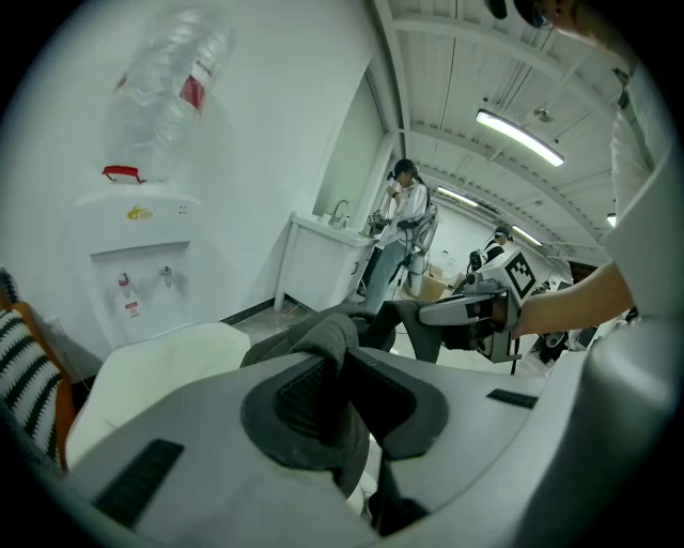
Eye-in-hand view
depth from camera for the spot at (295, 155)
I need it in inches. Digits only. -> 34
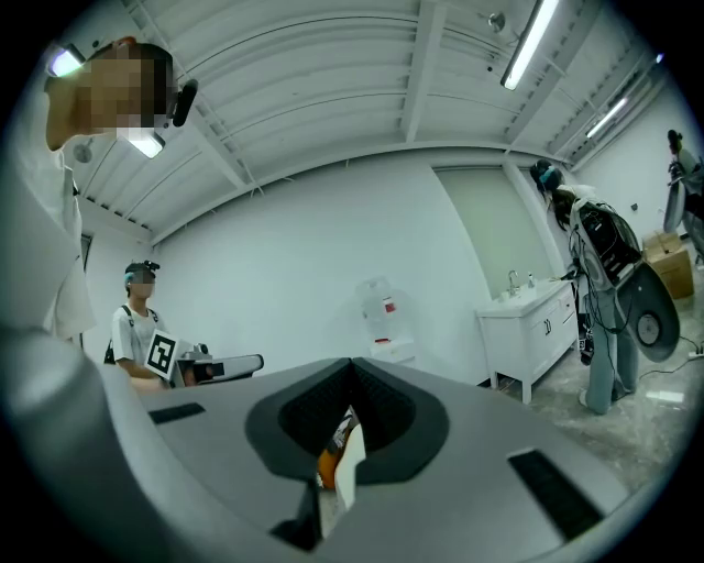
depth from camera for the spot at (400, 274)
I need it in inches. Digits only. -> 57
